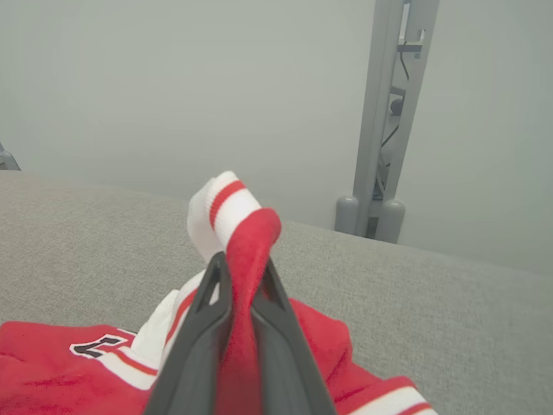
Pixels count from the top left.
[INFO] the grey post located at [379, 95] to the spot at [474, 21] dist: 13.6 centimeters
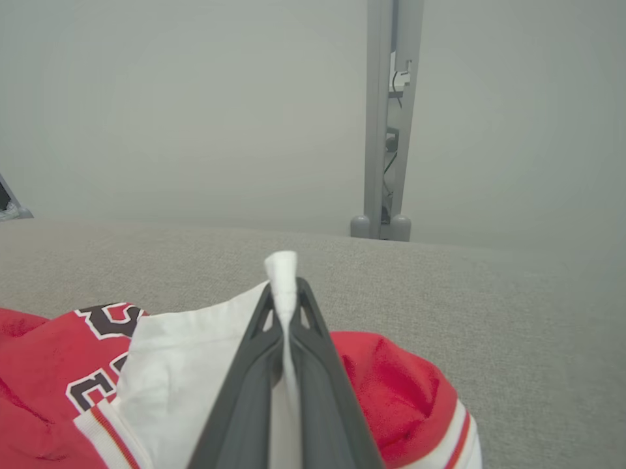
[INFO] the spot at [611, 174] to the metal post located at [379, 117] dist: 36.6 centimeters
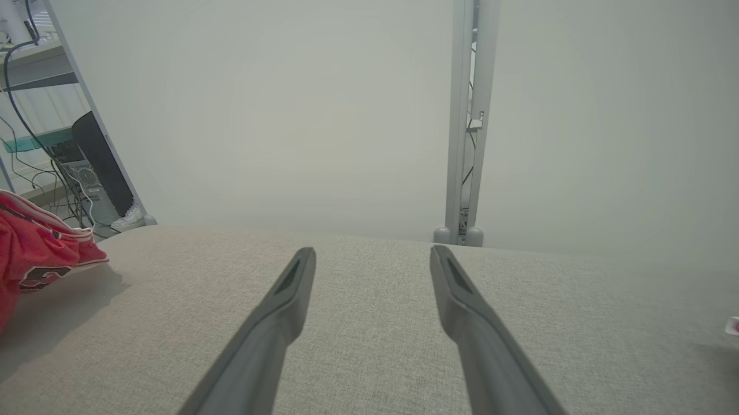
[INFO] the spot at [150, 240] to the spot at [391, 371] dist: 51.3 centimeters
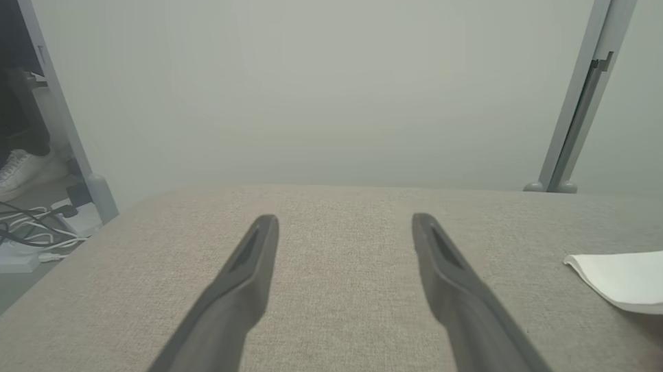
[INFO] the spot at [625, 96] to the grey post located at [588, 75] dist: 8.7 centimeters
